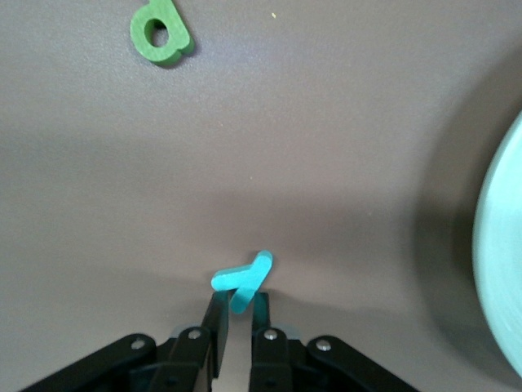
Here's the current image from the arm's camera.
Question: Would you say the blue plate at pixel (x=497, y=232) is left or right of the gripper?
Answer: right

